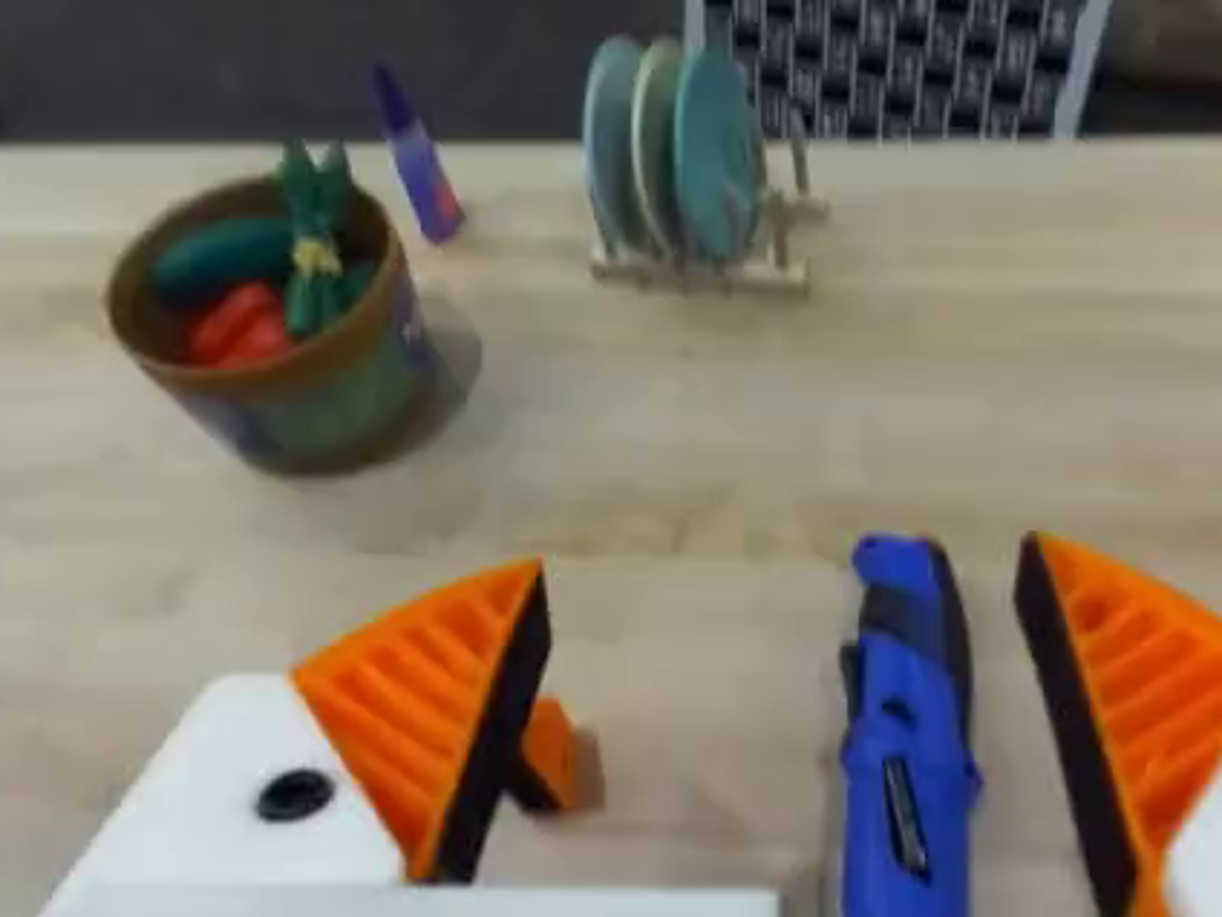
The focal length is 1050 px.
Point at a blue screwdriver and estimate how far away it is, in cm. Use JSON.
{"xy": [906, 765], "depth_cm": 40.6}
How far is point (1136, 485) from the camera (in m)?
0.517
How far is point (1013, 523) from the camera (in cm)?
51.0
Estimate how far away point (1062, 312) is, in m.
0.583
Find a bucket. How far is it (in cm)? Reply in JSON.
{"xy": [318, 408], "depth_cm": 50.4}
